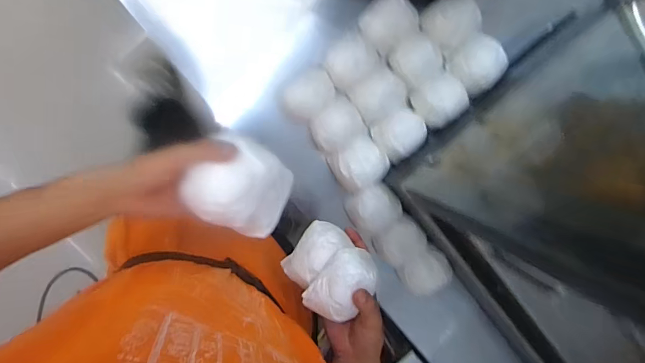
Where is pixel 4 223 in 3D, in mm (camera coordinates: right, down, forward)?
(-275, 36, 342)

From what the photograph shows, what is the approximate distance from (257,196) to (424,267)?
0.451 meters

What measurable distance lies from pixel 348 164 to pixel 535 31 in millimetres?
407

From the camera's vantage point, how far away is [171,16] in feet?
2.341

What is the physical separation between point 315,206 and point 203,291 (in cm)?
51.6

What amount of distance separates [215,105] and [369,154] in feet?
1.079

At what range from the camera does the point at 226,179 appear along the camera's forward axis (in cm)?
37.6

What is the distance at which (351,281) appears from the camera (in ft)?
1.555

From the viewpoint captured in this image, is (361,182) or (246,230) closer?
(246,230)

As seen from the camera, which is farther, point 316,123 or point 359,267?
point 316,123

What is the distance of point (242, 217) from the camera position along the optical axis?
1.262ft

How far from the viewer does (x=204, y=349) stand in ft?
1.031

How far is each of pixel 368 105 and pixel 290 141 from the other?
23.7 centimetres

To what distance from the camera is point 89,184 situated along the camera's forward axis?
37.3 centimetres

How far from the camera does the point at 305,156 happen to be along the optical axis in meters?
0.901

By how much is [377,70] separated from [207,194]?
41.1 centimetres

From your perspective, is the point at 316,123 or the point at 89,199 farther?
the point at 316,123

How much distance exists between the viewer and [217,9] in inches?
28.70

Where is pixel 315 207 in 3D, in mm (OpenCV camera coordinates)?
(-16, 55, 899)

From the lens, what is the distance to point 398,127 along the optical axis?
0.700 meters

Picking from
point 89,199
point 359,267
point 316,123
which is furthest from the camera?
point 316,123

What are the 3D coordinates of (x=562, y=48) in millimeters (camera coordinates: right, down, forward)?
(402, -225, 742)

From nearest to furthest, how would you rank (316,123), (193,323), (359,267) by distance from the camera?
(193,323), (359,267), (316,123)
